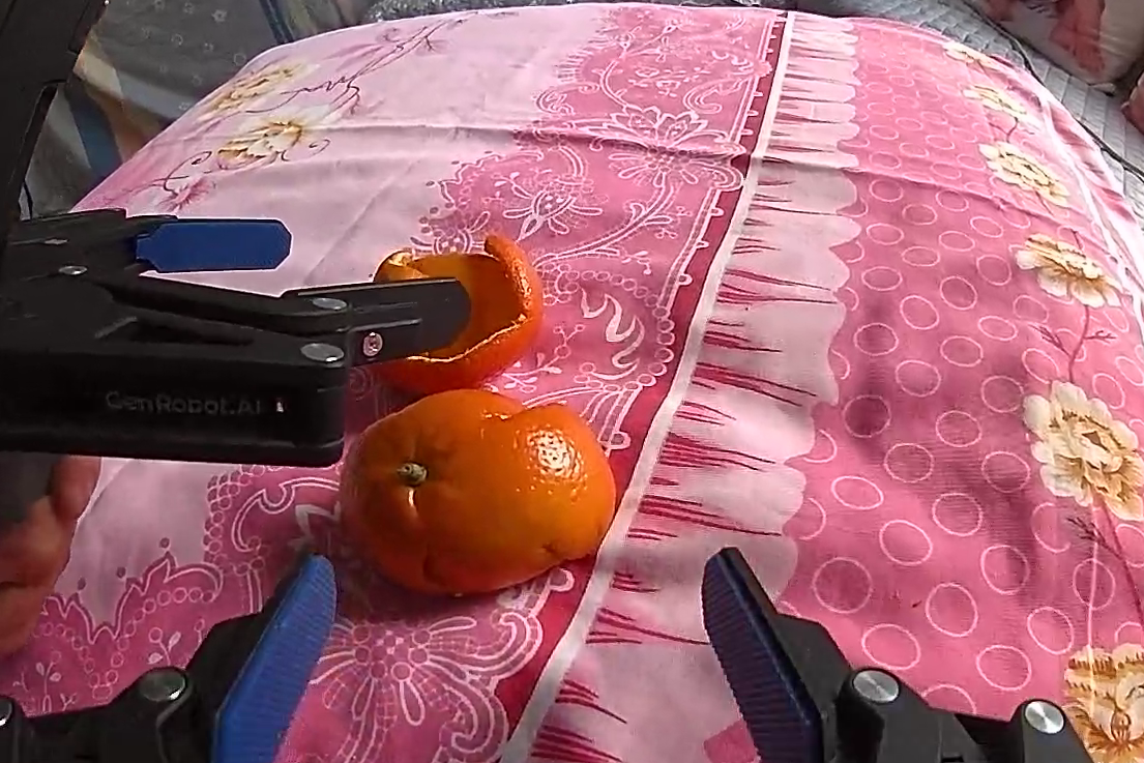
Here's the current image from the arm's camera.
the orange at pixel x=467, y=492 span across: 63 mm.
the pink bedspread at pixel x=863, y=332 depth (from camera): 183 mm.
